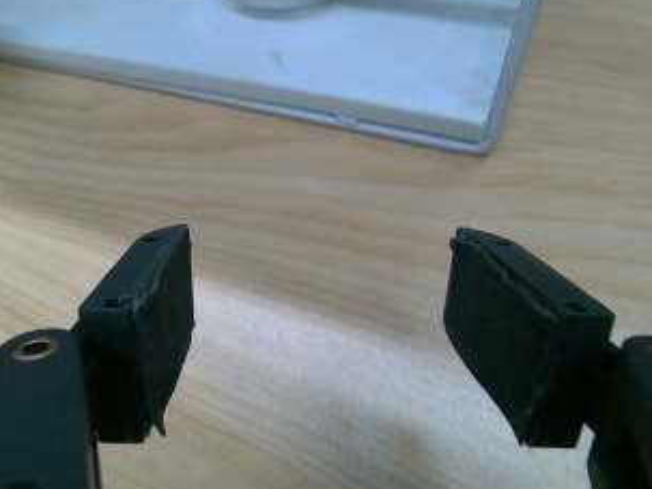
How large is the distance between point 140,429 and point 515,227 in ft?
0.466

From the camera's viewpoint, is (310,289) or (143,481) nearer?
(143,481)

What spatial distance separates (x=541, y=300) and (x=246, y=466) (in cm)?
8.8

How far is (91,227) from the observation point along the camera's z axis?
0.578 ft

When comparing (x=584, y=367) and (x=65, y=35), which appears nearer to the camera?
(x=584, y=367)

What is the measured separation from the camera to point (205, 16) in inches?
9.60

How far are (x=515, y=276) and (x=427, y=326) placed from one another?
0.221ft

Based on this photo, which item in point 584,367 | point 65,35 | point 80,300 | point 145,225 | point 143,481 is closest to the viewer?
point 584,367

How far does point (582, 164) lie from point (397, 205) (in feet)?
0.243

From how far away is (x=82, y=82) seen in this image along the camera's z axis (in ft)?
0.784

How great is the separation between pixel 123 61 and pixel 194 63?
0.039 m

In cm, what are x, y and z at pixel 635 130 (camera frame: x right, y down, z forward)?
(12.4, -4.6, 20.0)

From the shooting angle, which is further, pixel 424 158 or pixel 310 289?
pixel 424 158

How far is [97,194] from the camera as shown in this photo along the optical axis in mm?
187

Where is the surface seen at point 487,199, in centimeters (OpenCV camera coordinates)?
(5.9, -1.7, 18.0)

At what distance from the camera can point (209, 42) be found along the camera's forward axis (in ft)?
0.746

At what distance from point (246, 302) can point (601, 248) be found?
0.393ft

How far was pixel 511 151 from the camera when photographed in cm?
19.5

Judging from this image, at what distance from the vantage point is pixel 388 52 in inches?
8.41

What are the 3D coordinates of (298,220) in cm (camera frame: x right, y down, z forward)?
(-1.1, -0.9, 17.5)

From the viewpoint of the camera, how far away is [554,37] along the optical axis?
245mm

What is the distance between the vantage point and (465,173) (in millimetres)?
188

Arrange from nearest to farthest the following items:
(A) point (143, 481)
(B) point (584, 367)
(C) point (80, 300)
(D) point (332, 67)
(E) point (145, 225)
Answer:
(B) point (584, 367)
(A) point (143, 481)
(C) point (80, 300)
(E) point (145, 225)
(D) point (332, 67)
